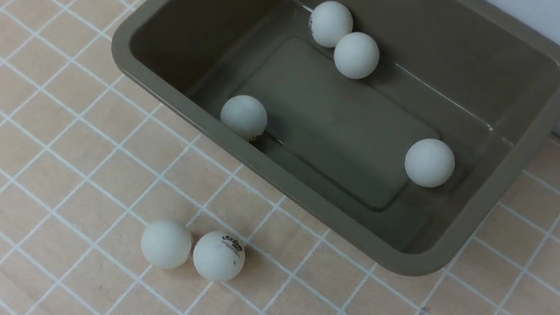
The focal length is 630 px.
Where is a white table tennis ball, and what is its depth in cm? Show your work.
Position in the image: (430, 156)
Endpoints: (404, 163), (454, 163)
Size in pixels = 454 - 404 = 50 px
Real size ~ 4.0 cm
Depth = focal length * real size / size in pixels = 630 * 4.0 / 50 = 50.4 cm
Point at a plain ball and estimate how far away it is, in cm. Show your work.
Position in the image: (357, 52)
Endpoints: (357, 32), (357, 79)
Size in pixels = 79 - 32 = 47 px
Real size ~ 4.0 cm
Depth = focal length * real size / size in pixels = 630 * 4.0 / 47 = 53.6 cm
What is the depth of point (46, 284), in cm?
50.2
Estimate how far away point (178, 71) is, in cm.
55.1
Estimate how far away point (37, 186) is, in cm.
53.5
